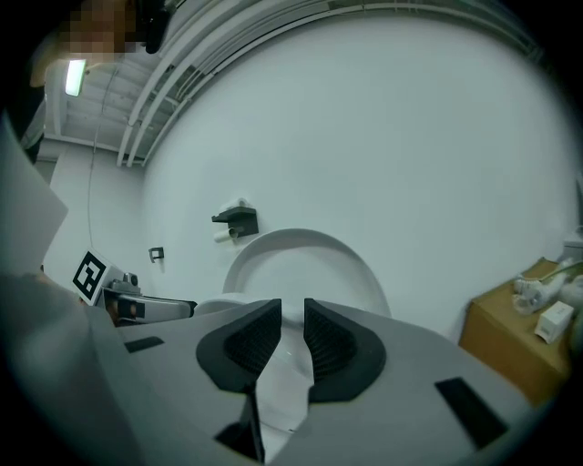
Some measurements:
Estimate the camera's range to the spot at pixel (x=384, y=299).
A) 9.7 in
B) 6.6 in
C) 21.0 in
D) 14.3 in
B) 6.6 in
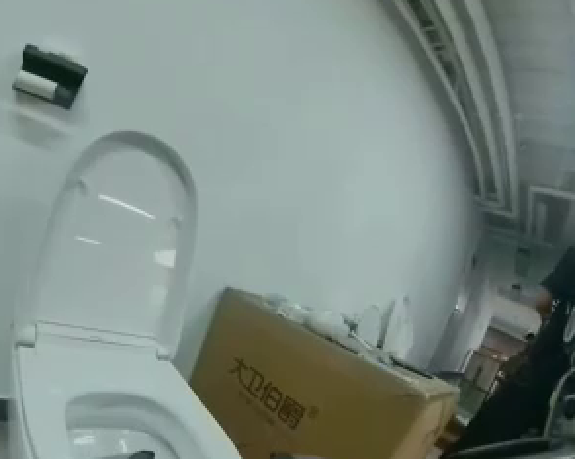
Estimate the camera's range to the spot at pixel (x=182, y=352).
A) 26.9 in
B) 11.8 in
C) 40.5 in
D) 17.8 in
C) 40.5 in
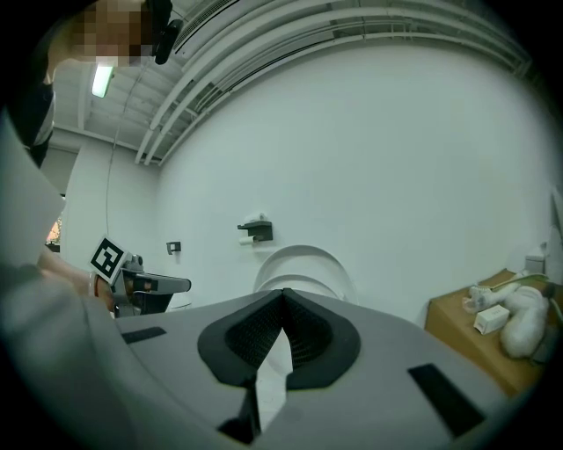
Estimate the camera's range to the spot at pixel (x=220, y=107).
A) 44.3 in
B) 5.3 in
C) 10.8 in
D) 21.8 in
A) 44.3 in
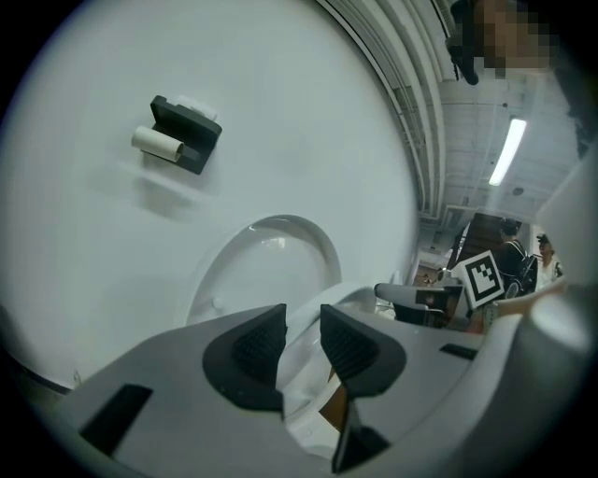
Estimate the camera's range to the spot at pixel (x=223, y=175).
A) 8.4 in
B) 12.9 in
B) 12.9 in
